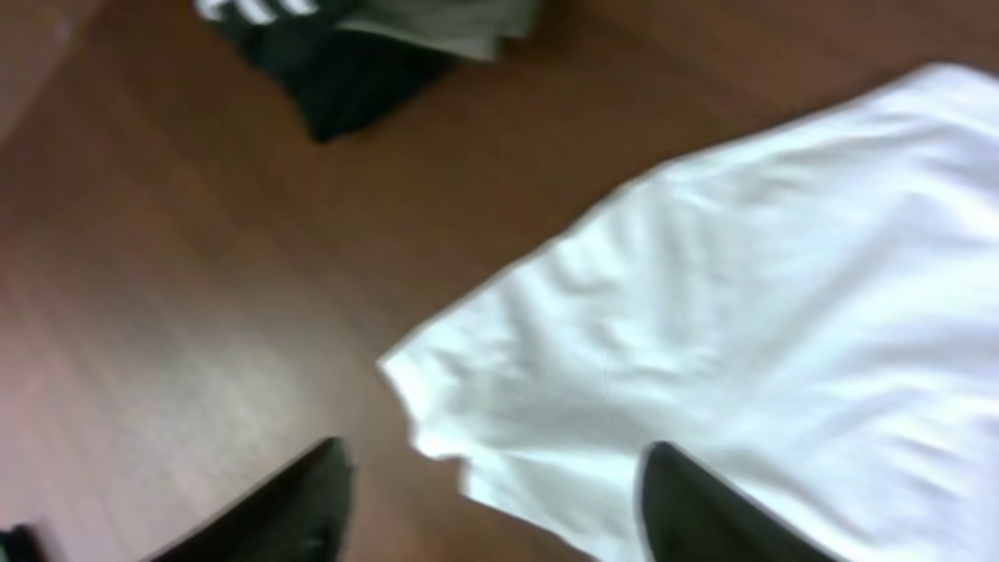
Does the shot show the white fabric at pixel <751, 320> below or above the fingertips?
Above

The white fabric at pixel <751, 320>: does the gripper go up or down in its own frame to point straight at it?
Down

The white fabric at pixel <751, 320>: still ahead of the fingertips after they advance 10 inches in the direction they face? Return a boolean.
False

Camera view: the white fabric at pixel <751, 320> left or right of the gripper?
right

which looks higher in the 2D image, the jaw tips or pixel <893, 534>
The jaw tips

